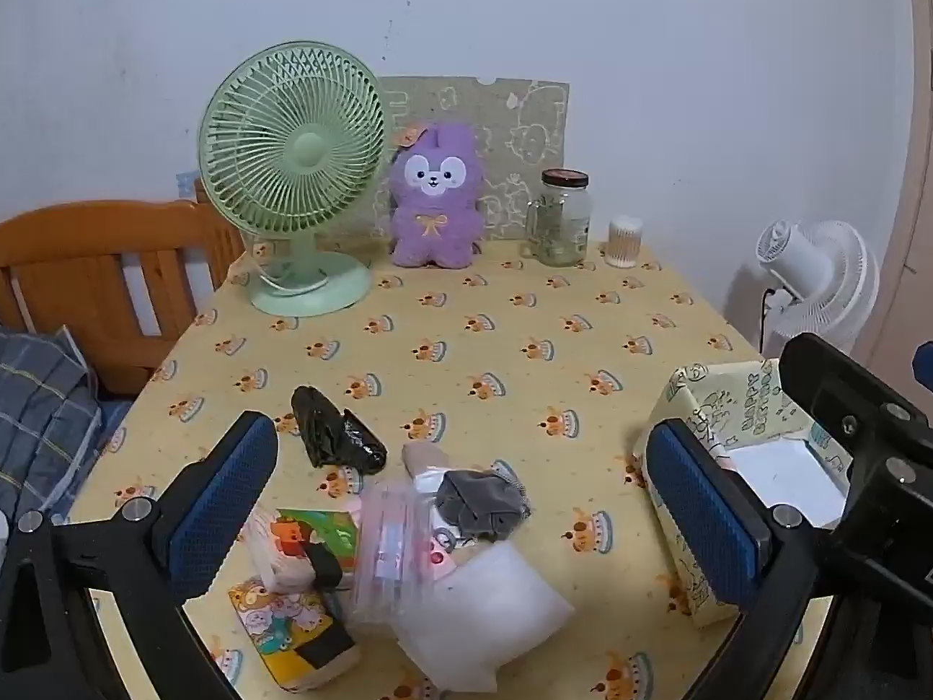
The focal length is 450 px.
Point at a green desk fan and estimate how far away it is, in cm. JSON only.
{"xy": [293, 136], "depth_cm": 42.0}
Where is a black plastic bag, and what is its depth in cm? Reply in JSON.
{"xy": [333, 436], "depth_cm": 34.0}
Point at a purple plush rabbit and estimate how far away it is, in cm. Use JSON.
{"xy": [438, 175], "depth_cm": 68.3}
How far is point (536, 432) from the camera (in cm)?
37.6
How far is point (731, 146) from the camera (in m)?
0.728
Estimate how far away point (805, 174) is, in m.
0.757
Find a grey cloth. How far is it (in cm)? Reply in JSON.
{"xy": [477, 501], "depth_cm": 26.3}
